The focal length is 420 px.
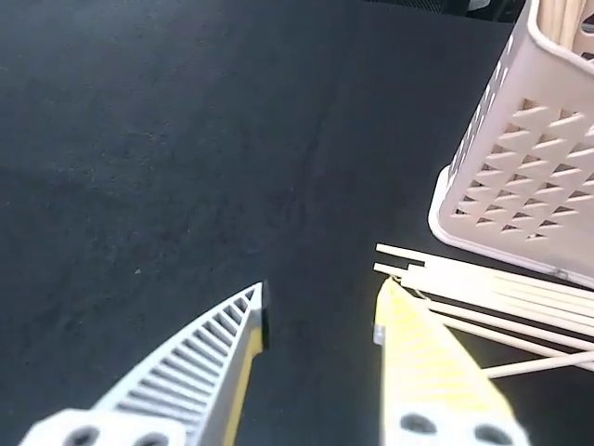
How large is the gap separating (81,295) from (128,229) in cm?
5.1

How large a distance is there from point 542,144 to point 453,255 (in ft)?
0.324

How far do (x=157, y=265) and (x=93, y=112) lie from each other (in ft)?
0.468

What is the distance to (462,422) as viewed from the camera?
7.3 centimetres

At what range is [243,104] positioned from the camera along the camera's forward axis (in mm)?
336

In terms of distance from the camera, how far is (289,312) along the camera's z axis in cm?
26.3

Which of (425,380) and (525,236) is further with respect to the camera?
(525,236)

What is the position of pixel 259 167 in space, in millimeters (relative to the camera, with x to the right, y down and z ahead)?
(-20, -37, 310)

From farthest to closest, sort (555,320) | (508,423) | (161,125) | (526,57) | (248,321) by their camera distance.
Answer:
1. (161,125)
2. (555,320)
3. (526,57)
4. (248,321)
5. (508,423)

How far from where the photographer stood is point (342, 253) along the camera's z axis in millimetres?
280

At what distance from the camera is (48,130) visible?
32.5 cm

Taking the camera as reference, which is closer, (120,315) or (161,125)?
(120,315)

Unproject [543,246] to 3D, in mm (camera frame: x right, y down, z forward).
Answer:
(161, 18, 266)

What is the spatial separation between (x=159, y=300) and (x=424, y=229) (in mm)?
181

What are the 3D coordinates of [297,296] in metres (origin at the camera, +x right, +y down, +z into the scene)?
(0.007, 0.050, 0.267)

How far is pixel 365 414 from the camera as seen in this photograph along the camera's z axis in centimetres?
23.8

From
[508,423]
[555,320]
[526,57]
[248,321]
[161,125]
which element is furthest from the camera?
[161,125]

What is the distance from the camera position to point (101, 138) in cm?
32.2

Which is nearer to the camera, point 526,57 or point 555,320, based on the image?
point 526,57

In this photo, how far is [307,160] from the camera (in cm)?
31.3

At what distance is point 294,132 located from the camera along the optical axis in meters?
0.324

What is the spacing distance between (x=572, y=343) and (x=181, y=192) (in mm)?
268

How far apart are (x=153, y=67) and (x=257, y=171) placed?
13.6 centimetres
